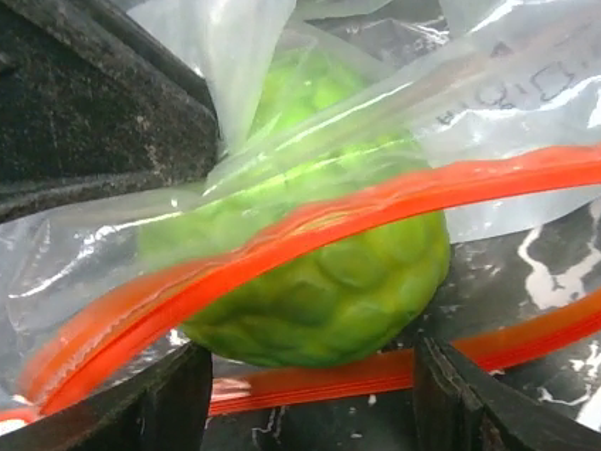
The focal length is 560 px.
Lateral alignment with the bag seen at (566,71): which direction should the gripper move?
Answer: right
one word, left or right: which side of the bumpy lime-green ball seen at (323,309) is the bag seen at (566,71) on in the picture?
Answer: right
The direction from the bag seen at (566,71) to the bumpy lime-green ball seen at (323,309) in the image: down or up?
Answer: down
